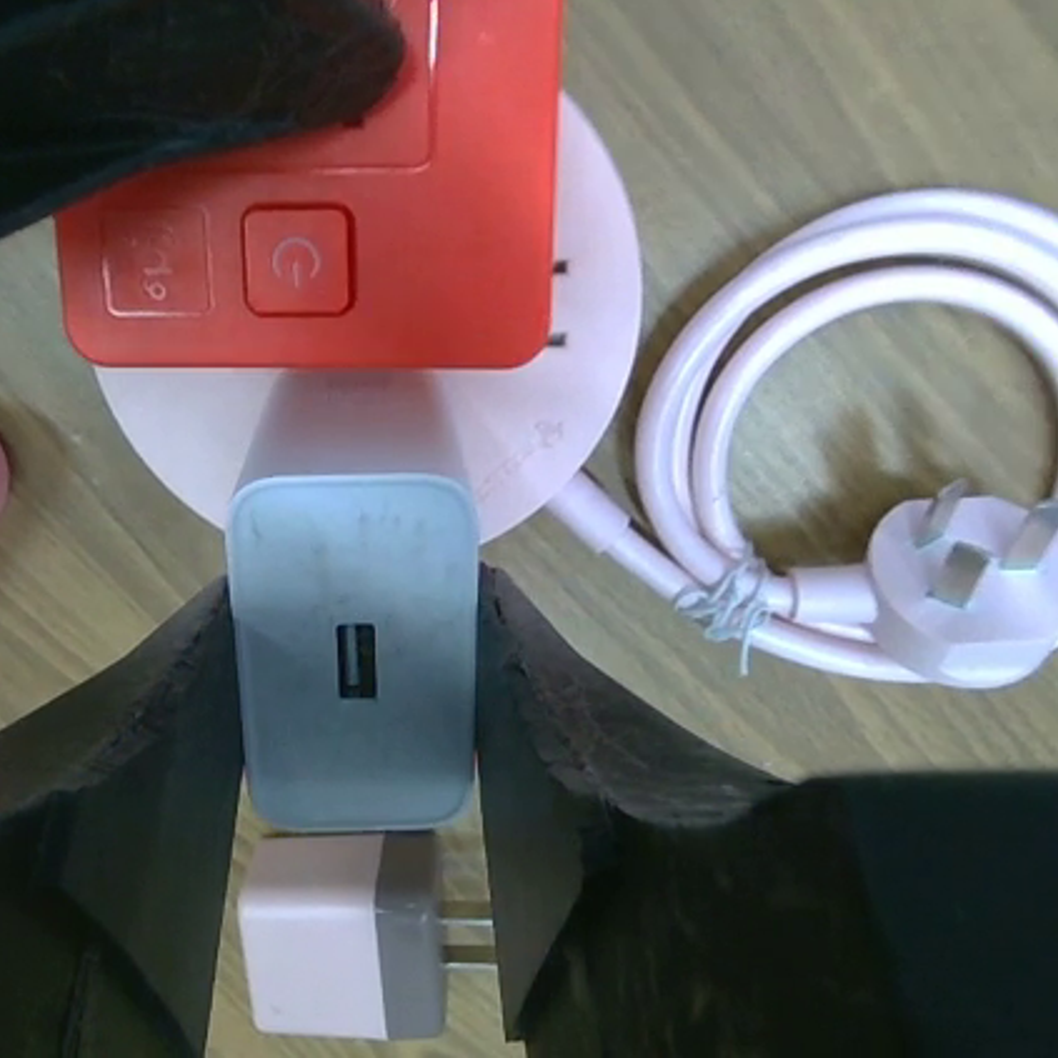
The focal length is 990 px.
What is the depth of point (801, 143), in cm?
19.0
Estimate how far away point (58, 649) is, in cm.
23.1
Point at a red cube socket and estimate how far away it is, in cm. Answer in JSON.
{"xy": [383, 243], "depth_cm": 11.6}
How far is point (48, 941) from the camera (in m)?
0.06
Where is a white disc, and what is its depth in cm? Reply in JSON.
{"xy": [529, 421], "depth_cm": 18.0}
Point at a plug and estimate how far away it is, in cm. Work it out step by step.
Pixel: (974, 571)
Endpoints: (974, 498), (974, 686)
Apparent size = 686 - 498 = 188 px
True size ~ 3.7 cm
Depth = focal length * true size / apparent size = 990 * 3.7 / 188 = 19.5 cm
